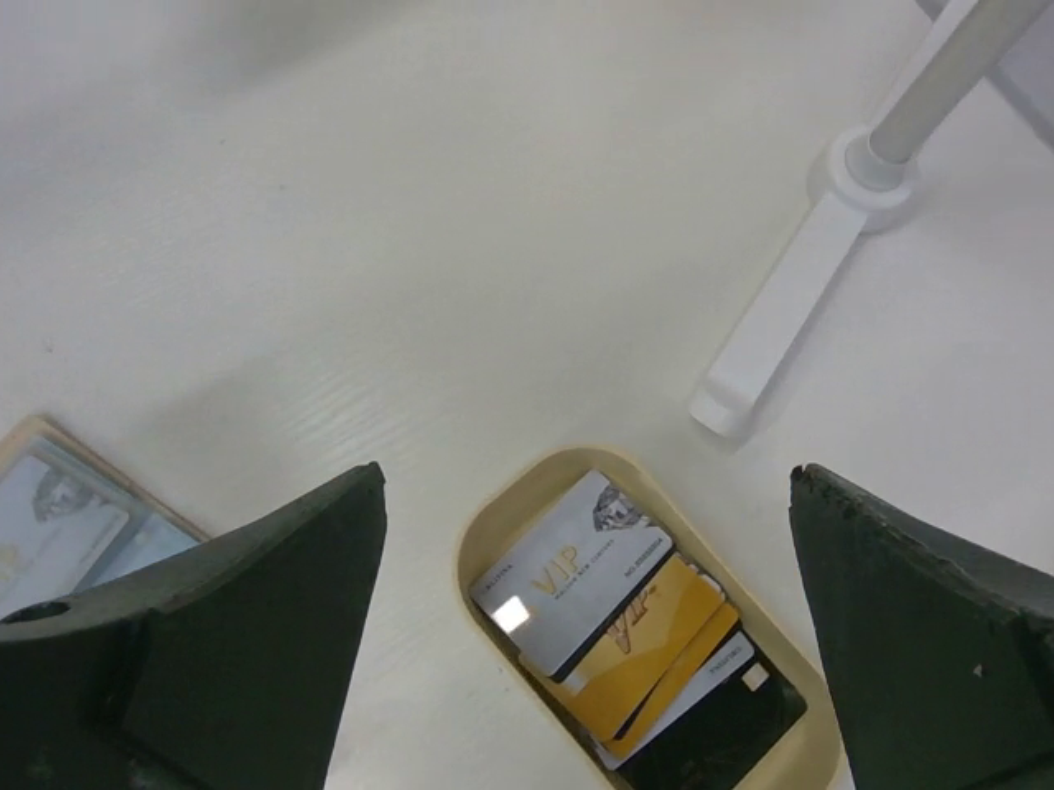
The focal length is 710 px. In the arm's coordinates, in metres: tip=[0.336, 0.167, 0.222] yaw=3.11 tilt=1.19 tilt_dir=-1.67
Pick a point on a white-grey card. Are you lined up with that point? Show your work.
White-grey card: at (4, 545)
Going straight down, the gripper lands at: (526, 552)
Gap right in the image ~ -0.229 m
Gap up in the image ~ 0.002 m
Image right, in the arm's axes = (cos(yaw), sin(yaw)) = (cos(3.11), sin(3.11)) = (-1.000, 0.032)
Image up, in the arm's axes = (-sin(yaw), cos(yaw)) = (-0.032, -1.000)
Move = gap right * image right + gap up * image up = -0.229 * (-1.000, 0.032) + 0.002 * (-0.032, -1.000) = (0.229, -0.009) m
Target = tip + move = (0.336, 0.167) + (0.229, -0.009) = (0.565, 0.158) m
Length of the move = sqrt(0.229**2 + (-0.009)**2) = 0.229 m
Lined up (within 0.02 m)? 0.229 >= 0.02, so no
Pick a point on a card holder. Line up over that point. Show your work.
Card holder: at (94, 463)
Going straight down, the gripper lands at: (526, 552)
Gap right in the image ~ -0.203 m
Gap up in the image ~ 0.041 m
Image right, in the arm's axes = (cos(yaw), sin(yaw)) = (cos(3.11), sin(3.11)) = (-1.000, 0.032)
Image up, in the arm's axes = (-sin(yaw), cos(yaw)) = (-0.032, -1.000)
Move = gap right * image right + gap up * image up = -0.203 * (-1.000, 0.032) + 0.041 * (-0.032, -1.000) = (0.202, -0.047) m
Target = tip + move = (0.336, 0.167) + (0.202, -0.047) = (0.538, 0.120) m
Length of the move = sqrt(0.202**2 + (-0.047)**2) = 0.207 m
Lined up before moving (within 0.02 m)? 0.207 >= 0.02, so no
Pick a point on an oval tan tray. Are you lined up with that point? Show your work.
Oval tan tray: at (480, 534)
Going straight down, the gripper lands at: (526, 552)
Gap right in the image ~ -0.022 m
Gap up in the image ~ 0.007 m
Image right, in the arm's axes = (cos(yaw), sin(yaw)) = (cos(3.11), sin(3.11)) = (-1.000, 0.032)
Image up, in the arm's axes = (-sin(yaw), cos(yaw)) = (-0.032, -1.000)
Move = gap right * image right + gap up * image up = -0.022 * (-1.000, 0.032) + 0.007 * (-0.032, -1.000) = (0.022, -0.008) m
Target = tip + move = (0.336, 0.167) + (0.022, -0.008) = (0.358, 0.159) m
Length of the move = sqrt(0.022**2 + (-0.008)**2) = 0.023 m
Lined up (within 0.02 m)? 0.023 >= 0.02, so no
